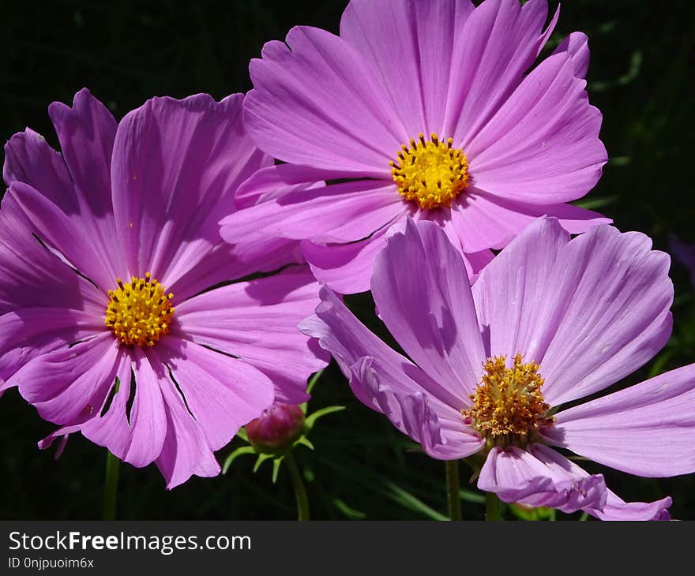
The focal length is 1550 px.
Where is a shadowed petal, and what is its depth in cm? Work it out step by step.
Location: (391, 381)
Opposite edges: (315, 313), (470, 454)
Apparent size = √((470 - 315)² + (454 - 313)²) = 210 px
True size ≈ 3.8 cm
Depth = focal length · true size / apparent size = 1550 · 3.8 / 210 = 28.0 cm
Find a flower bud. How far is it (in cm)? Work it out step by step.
Location: (276, 428)
Opposite edges: (251, 443), (302, 411)
Apparent size = √((302 - 251)² + (443 - 411)²) = 60 px
True size ≈ 1.2 cm
Depth = focal length · true size / apparent size = 1550 · 1.2 / 60 = 31.0 cm
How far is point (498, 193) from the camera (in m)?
0.324
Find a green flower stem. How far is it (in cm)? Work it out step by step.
Location: (110, 486)
Opposite edges: (109, 519), (112, 454)
Apparent size = √((112 - 109)² + (519 - 454)²) = 65 px
True size ≈ 1.3 cm
Depth = focal length · true size / apparent size = 1550 · 1.3 / 65 = 31.0 cm
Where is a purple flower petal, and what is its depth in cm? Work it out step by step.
Location: (574, 305)
Opposite edges: (475, 299), (669, 312)
Apparent size = √((669 - 475)² + (312 - 299)²) = 194 px
True size ≈ 3.8 cm
Depth = focal length · true size / apparent size = 1550 · 3.8 / 194 = 30.4 cm
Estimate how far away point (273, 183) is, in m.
0.318
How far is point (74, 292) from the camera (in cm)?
32.2
